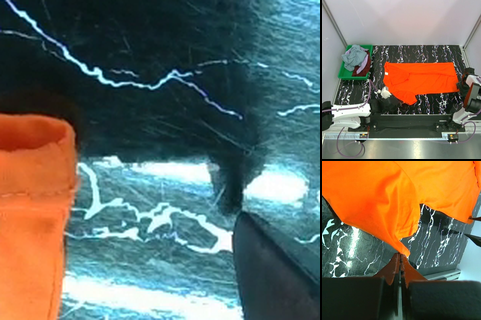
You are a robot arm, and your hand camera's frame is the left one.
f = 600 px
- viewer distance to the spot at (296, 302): 10.4 centimeters
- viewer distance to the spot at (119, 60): 13.6 centimeters
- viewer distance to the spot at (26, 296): 16.5 centimeters
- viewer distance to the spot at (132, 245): 16.3 centimeters
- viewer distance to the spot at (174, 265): 16.6 centimeters
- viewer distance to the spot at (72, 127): 14.3 centimeters
